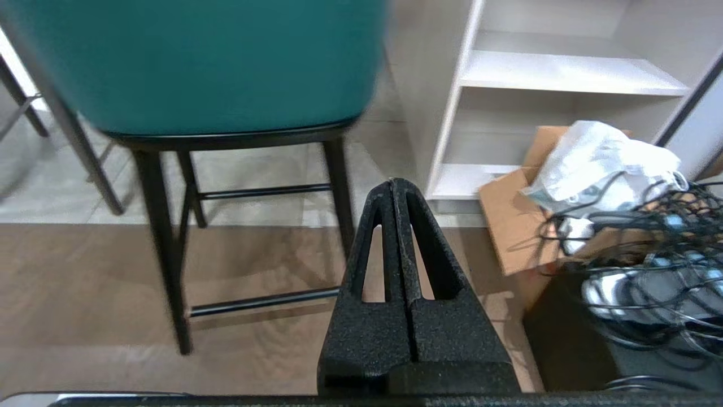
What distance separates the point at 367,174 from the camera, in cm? That's 119.4 centimetres.
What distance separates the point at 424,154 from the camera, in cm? That's 100.3 centimetres.
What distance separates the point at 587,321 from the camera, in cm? That's 61.8 centimetres.
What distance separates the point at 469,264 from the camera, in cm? That's 97.1 centimetres.
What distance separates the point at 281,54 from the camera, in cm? That's 35.1 centimetres.
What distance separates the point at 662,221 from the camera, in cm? That's 63.2 centimetres.
